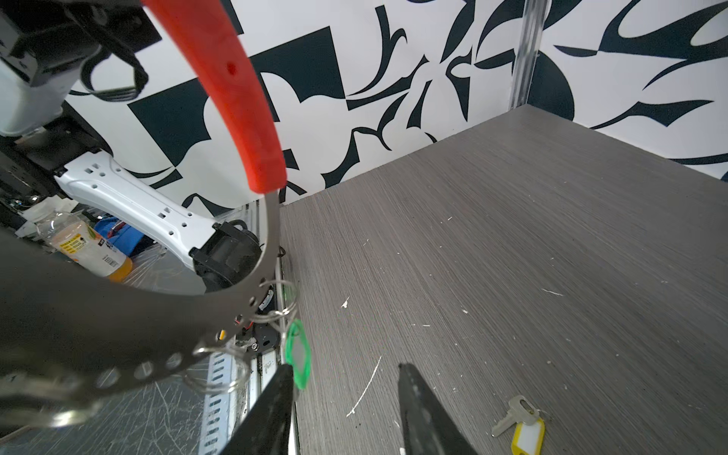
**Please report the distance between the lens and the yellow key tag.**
~25.9 centimeters.

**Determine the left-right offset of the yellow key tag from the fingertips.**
Right: 18.8 centimeters.

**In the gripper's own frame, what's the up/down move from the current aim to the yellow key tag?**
Down: 20.3 centimeters.

